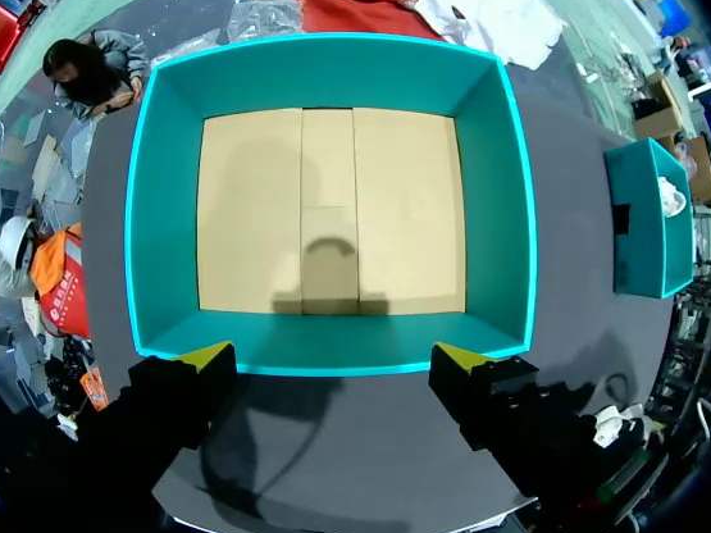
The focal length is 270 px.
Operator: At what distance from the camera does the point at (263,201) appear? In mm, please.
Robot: 314
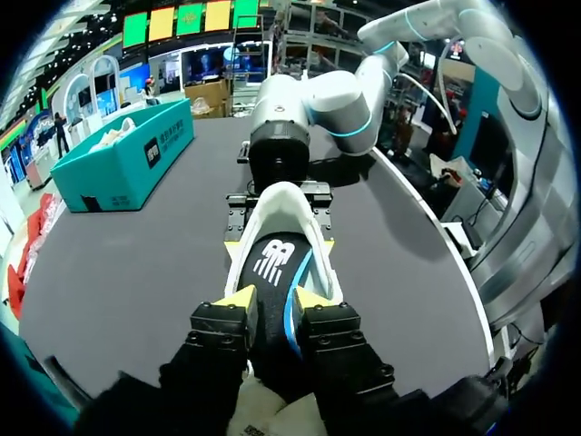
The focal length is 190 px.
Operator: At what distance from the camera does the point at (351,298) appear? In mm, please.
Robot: 214
